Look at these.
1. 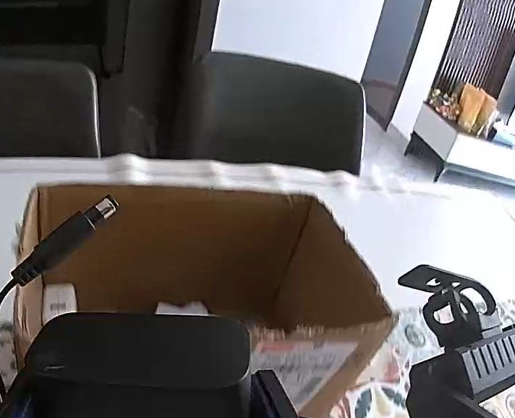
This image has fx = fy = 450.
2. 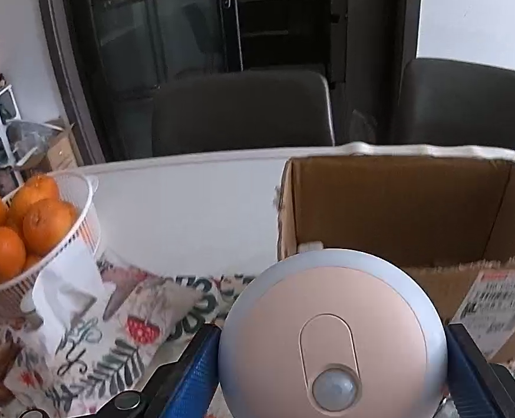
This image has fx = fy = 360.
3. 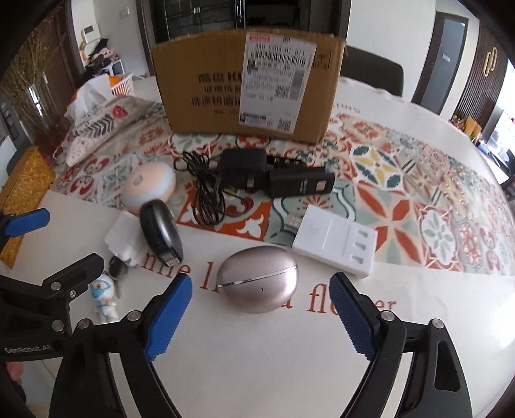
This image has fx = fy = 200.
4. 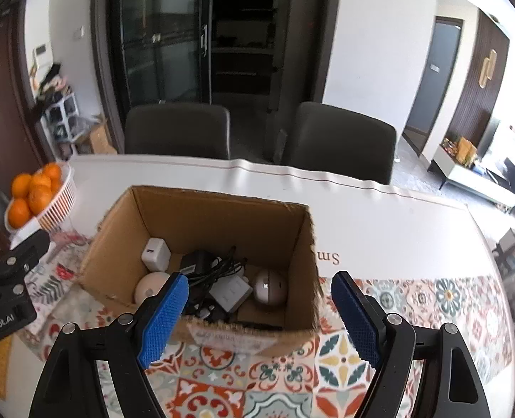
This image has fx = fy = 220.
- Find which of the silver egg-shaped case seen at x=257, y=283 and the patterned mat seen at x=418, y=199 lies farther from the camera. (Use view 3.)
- the patterned mat
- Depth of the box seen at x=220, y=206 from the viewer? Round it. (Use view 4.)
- 26 centimetres
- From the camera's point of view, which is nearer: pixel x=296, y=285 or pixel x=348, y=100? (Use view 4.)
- pixel x=296, y=285
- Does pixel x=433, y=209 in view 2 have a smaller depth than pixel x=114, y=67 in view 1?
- yes
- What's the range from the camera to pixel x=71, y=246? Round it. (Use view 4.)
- 28 centimetres
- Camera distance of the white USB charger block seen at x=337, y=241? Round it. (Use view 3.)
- 17 centimetres
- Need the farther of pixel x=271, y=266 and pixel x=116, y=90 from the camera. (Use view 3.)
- pixel x=116, y=90
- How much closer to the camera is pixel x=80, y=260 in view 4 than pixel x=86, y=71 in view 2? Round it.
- 125 centimetres
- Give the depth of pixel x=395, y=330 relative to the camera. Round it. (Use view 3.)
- 6 centimetres
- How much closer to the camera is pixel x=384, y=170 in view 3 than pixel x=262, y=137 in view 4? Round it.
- 185 centimetres
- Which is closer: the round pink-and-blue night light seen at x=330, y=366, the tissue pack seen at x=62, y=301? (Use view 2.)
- the round pink-and-blue night light
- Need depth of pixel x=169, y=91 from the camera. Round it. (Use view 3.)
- 21 centimetres
